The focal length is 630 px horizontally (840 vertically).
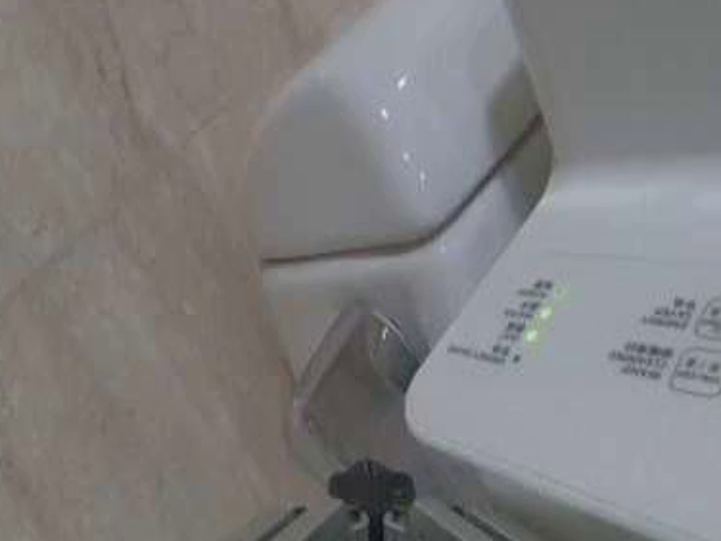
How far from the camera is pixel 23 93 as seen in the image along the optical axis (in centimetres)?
34.4

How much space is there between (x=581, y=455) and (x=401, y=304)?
12.8 cm

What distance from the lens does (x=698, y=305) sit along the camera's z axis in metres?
0.17

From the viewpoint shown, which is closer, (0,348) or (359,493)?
(359,493)

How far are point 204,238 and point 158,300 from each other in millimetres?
41

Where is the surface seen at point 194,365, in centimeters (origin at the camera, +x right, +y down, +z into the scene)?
(-10.4, 4.5, 38.6)

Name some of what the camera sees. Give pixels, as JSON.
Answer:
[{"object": "chrome flush button", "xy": [353, 376]}]

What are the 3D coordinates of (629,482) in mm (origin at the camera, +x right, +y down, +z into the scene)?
(62, 37, 145)

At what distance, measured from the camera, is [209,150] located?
0.40m

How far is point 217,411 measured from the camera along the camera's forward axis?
394 millimetres

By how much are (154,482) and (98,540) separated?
0.04 m

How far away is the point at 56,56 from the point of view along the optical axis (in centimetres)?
35.4

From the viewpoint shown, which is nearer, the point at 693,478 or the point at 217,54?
the point at 693,478

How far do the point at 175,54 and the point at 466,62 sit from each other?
8.05 inches

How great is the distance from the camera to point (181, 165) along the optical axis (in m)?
0.39

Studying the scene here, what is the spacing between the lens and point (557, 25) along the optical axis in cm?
21.0

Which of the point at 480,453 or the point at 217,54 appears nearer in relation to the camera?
the point at 480,453

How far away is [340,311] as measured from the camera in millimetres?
314
